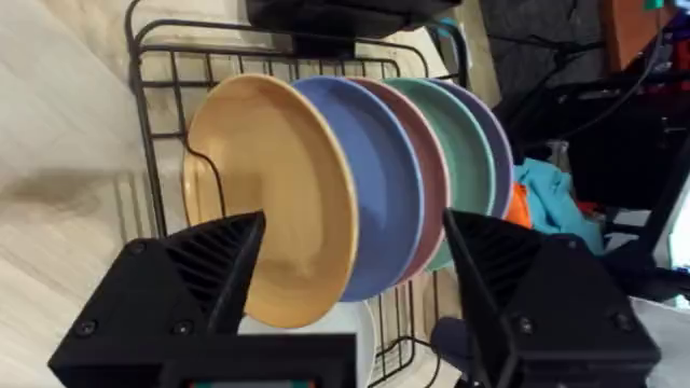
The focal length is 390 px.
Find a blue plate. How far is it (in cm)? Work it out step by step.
Position in the image: (368, 128)
Endpoints: (346, 80), (391, 285)
Size in pixels = √((391 − 346)² + (285 − 80)²) = 210 px
Real size ≈ 14.8 cm
Depth = focal length × real size / size in pixels = 390 × 14.8 / 210 = 27.5 cm
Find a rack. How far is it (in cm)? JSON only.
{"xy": [291, 66], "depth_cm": 38.3}
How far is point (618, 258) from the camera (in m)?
1.218
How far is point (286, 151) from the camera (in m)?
0.258
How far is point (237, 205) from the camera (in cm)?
29.6
